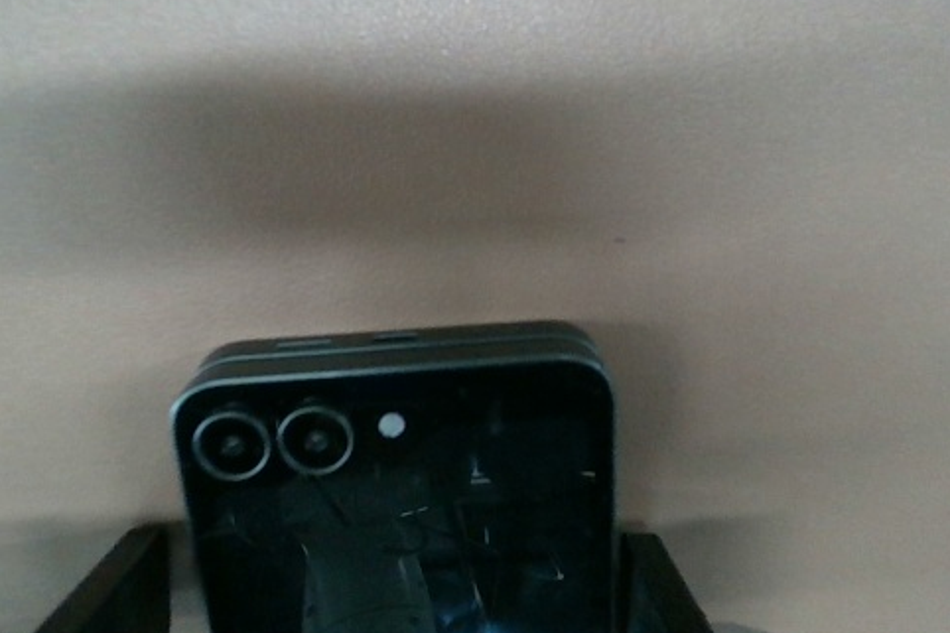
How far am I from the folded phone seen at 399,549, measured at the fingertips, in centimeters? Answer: ~3.8 centimeters
